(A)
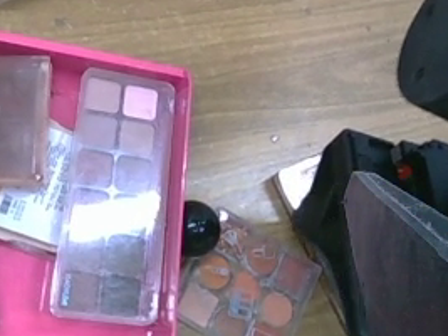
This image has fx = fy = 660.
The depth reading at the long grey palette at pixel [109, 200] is 34 centimeters.
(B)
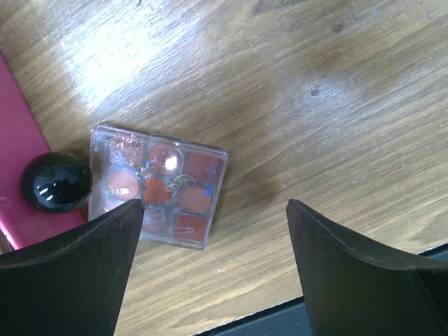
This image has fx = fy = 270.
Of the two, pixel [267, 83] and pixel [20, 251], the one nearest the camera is pixel [20, 251].
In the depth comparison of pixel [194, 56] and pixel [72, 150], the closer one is pixel [194, 56].
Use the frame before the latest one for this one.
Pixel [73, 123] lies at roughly 36 centimeters from the camera.
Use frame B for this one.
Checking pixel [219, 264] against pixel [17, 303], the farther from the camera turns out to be pixel [219, 264].
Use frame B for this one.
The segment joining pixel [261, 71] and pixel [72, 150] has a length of 11 centimeters.
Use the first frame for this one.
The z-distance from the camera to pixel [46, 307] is 33 centimeters.
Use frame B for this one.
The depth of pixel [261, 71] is 13 centimeters.
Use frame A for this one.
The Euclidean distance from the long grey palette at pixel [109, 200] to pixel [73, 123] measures 5 centimeters.
